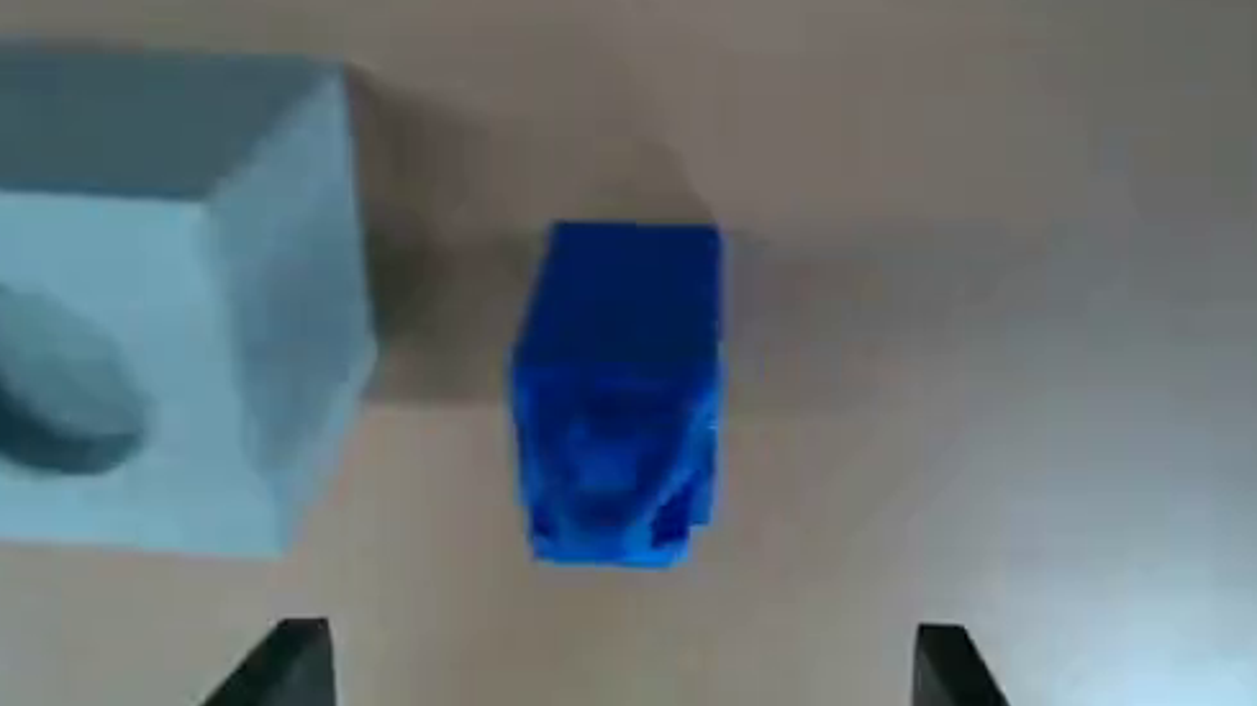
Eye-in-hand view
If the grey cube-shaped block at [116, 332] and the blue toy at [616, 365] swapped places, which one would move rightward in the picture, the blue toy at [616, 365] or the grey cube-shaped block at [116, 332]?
The grey cube-shaped block
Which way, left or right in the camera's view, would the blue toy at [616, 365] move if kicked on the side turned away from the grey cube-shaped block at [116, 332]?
Left
